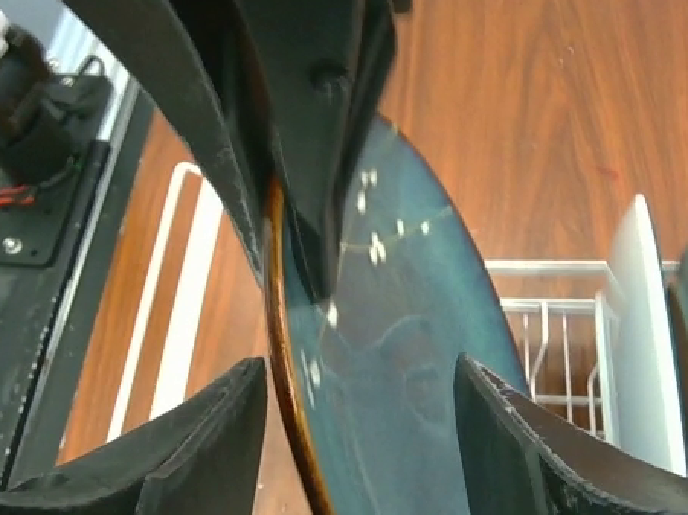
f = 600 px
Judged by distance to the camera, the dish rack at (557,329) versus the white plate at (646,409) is farther.
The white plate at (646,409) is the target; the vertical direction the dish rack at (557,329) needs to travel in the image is down.
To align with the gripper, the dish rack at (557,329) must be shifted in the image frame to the left.
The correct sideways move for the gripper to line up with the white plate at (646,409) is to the right.
